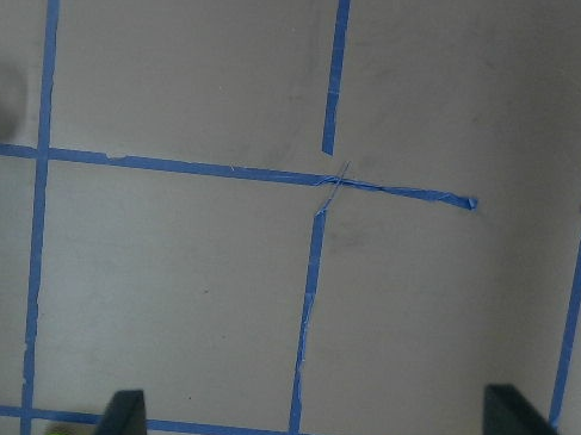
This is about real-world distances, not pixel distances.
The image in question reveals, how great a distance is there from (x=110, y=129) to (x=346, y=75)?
0.680 ft

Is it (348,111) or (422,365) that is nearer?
(348,111)

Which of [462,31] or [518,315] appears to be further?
[518,315]

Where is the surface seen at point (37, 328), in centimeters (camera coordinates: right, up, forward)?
(-22.7, -10.0, 49.1)

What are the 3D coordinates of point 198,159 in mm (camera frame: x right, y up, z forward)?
(-80, 51, 475)

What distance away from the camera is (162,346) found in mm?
499

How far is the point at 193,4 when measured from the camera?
456 mm

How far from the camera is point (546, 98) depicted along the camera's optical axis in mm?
481

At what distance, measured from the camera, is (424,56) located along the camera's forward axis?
0.471m

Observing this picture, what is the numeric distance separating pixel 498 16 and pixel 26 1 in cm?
39.6

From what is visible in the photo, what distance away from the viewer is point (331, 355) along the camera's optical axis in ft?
1.664

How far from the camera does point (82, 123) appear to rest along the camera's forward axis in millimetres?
466

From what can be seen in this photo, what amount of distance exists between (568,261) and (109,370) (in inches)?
16.67

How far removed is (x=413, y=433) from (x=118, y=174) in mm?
356

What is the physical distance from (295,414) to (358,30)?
346mm

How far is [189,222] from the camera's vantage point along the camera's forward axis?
483 mm

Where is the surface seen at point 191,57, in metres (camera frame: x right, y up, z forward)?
(-0.084, 0.135, 0.462)

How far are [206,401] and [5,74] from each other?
33.7cm

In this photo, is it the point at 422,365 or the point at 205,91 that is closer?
the point at 205,91

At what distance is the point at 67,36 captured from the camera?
1.492 feet

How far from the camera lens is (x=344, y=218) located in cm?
48.9
